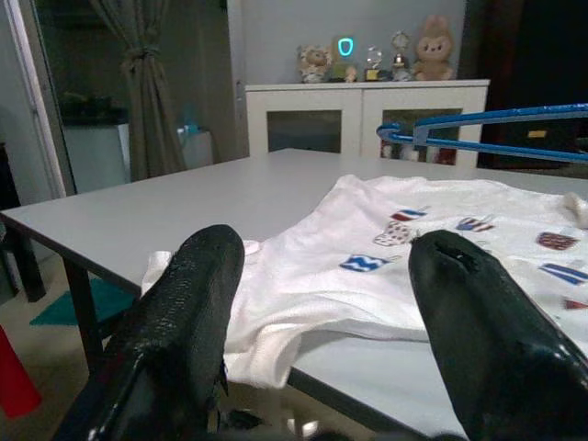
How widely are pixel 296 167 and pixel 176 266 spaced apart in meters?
0.768

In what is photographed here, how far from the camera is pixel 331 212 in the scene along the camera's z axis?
0.511 meters

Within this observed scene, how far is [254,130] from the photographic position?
1.257 metres

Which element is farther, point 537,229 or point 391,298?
point 537,229

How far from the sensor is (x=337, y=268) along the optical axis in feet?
1.117

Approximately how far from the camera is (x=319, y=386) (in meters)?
0.224

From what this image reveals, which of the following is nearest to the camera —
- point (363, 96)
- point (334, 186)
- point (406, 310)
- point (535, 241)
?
point (406, 310)

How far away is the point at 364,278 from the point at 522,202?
1.291 feet

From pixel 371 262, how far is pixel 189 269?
297 mm

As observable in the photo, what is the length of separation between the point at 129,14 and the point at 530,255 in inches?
63.83

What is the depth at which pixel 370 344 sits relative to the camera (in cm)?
25.2

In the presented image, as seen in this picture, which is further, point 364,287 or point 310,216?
point 310,216

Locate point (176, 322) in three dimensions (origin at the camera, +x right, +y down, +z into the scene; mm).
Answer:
(-19, 17, 61)

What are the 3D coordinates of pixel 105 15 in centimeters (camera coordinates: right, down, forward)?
(-75.2, -82.3, 146.4)

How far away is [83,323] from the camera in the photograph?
66.3cm

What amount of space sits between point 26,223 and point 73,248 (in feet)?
0.465

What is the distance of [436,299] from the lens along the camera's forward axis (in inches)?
3.36

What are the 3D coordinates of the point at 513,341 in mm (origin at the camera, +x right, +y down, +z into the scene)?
(36, 20, 61)

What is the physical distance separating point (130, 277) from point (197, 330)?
32.1 cm

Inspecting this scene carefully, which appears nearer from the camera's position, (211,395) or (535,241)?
(211,395)

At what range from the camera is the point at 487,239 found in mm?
425

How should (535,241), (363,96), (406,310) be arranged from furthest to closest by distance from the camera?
(363,96)
(535,241)
(406,310)

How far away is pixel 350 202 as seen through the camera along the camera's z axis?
1.797ft
